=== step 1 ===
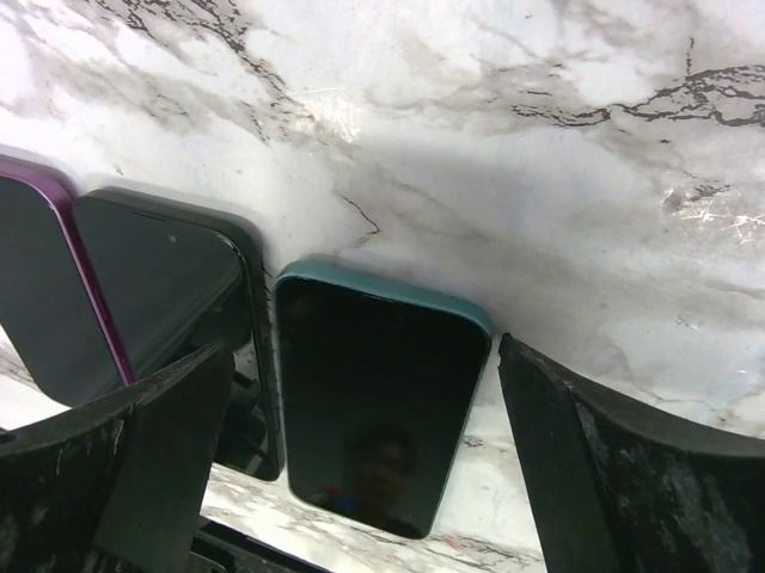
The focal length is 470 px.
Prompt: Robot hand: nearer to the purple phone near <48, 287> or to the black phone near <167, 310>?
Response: black phone

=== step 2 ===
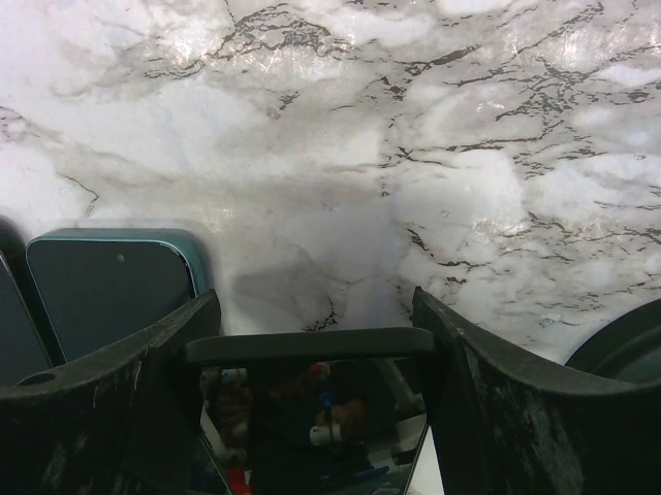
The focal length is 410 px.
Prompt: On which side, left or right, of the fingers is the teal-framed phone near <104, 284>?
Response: left

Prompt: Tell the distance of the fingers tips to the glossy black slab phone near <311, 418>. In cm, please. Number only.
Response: 4.7

